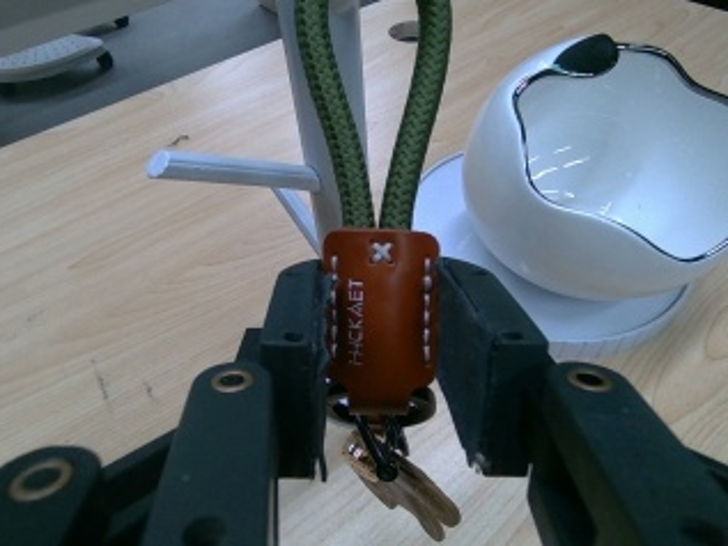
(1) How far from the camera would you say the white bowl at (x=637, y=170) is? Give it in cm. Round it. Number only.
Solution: 29
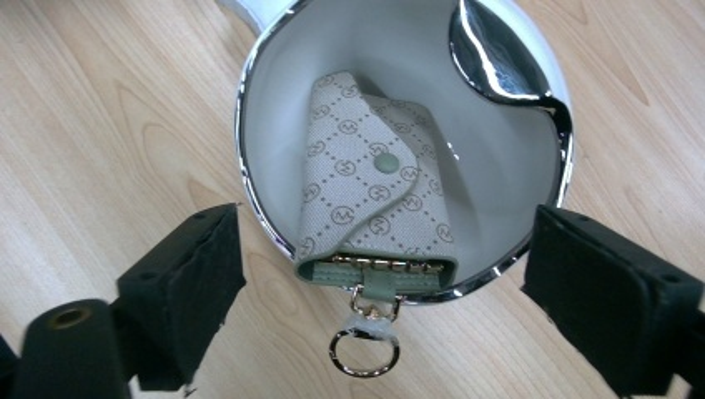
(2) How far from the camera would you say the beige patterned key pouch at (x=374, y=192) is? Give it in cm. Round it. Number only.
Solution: 14
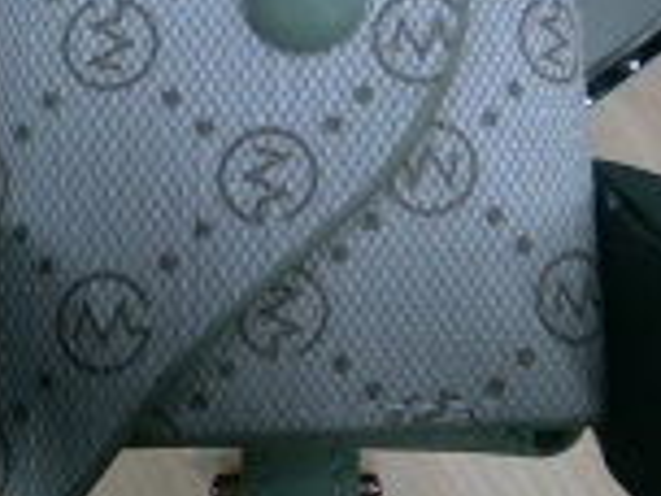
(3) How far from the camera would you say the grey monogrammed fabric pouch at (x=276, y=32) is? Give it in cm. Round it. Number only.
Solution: 8
